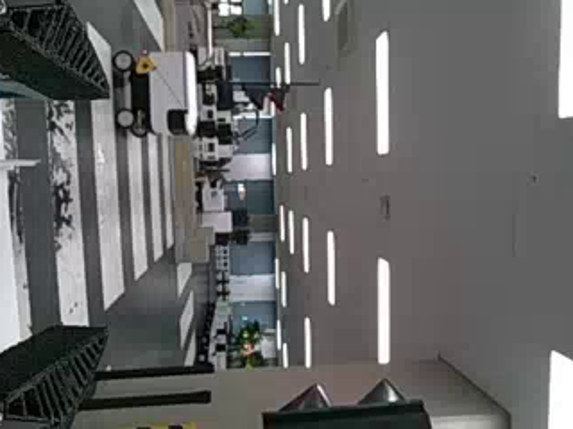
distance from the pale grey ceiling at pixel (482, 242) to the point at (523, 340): 64 cm
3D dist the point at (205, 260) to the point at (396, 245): 376 cm
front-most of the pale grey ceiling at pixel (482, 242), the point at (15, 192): the point at (15, 192)
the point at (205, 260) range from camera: 677 cm
